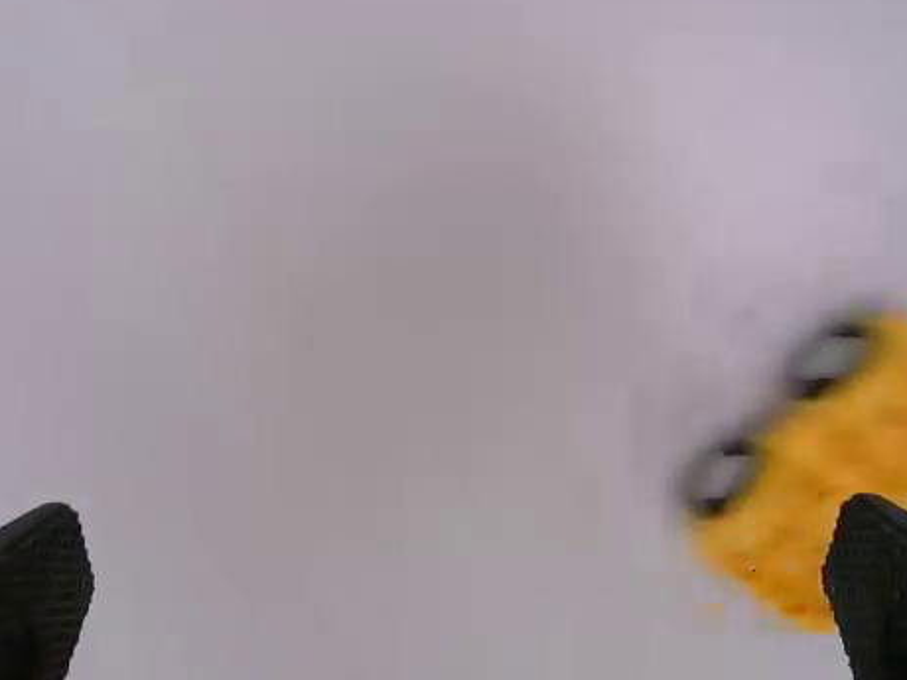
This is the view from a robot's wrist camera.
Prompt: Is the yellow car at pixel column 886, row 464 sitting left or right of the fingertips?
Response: right

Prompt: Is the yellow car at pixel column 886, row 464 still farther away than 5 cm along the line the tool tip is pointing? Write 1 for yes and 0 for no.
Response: 1

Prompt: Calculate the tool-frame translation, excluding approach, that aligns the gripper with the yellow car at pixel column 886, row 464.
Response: right 12.4 cm / down 7.6 cm

